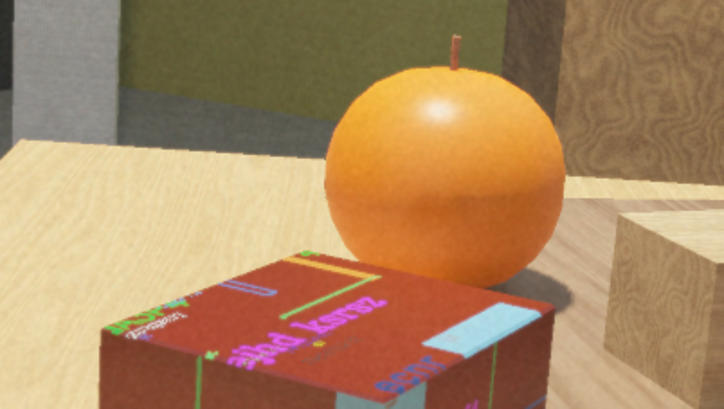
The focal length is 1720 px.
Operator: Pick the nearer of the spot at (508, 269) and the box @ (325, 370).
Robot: Looking at the spot at (508, 269) and the box @ (325, 370), the camera sits closer to the box @ (325, 370).
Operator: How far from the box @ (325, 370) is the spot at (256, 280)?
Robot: Measured point to point, the spot at (256, 280) and the box @ (325, 370) are 2.6in apart.
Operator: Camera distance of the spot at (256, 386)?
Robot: The spot at (256, 386) lies at roughly 14.2in from the camera.
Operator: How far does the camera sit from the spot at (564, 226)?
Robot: As far as I can tell, the spot at (564, 226) is 24.1in from the camera.
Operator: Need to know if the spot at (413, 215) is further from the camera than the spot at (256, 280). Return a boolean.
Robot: true
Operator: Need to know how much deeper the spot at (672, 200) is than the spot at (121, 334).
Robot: The range offset of the spot at (672, 200) beyond the spot at (121, 334) is 11.3in.
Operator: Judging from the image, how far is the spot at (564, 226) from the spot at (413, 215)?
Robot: The 3D distance between the spot at (564, 226) and the spot at (413, 215) comes to 5.4in.
